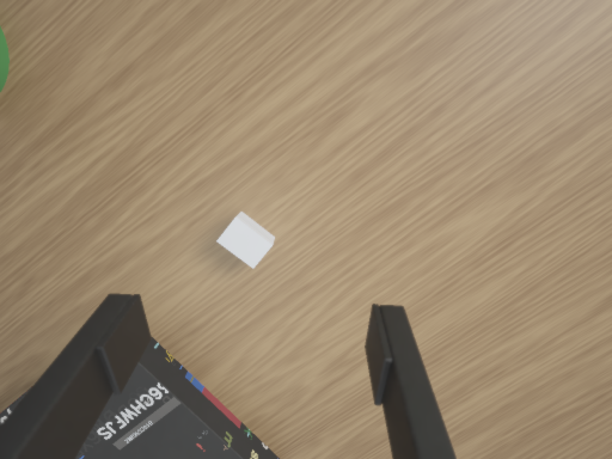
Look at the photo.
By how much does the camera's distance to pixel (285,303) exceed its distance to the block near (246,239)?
0.040 m.
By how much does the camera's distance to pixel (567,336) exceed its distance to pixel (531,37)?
0.058 m.
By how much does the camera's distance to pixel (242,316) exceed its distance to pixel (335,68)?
0.045 m.
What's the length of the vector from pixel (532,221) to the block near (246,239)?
0.238 m.
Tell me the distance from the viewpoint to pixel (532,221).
0.279 m.
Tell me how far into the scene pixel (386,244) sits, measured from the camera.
0.281 m.
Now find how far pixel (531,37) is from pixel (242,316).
0.317 m.
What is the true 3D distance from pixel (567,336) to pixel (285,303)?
0.261 m.
